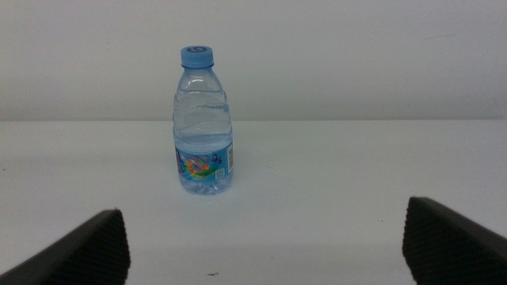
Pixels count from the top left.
Determine how far the end effector tips are from the bottle at x=201, y=115.
=> Approximately 256 millimetres.
